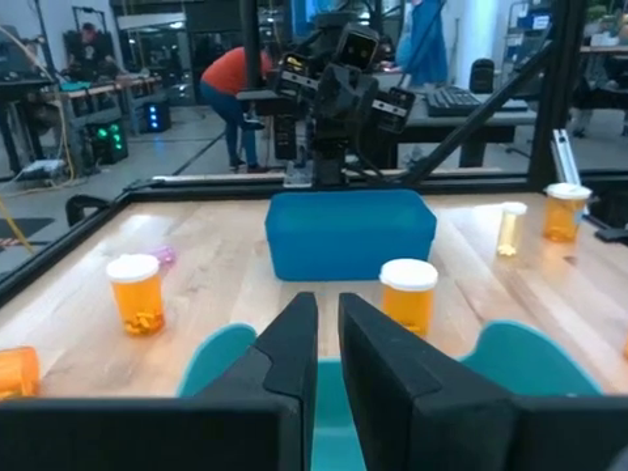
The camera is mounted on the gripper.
what depth is the point at x=30, y=291 at
A) 462 millimetres
B) 872 millimetres
C) 1646 millimetres
D) 3107 millimetres
Answer:
A
what depth is the point at x=258, y=113 at
A) 1147 millimetres
B) 5461 millimetres
C) 11916 millimetres
D) 2503 millimetres
Answer:
A
Distance, the point at x=258, y=113 to the point at x=30, y=291?
A) 1636 millimetres
B) 198 millimetres
C) 810 millimetres
D) 401 millimetres
Answer:
C
